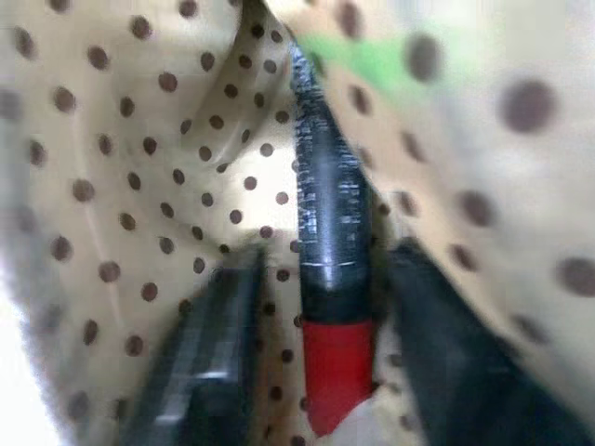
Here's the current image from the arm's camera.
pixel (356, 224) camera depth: 3.5 inches
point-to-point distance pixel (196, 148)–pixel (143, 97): 0.7 inches
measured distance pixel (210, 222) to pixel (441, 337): 2.4 inches
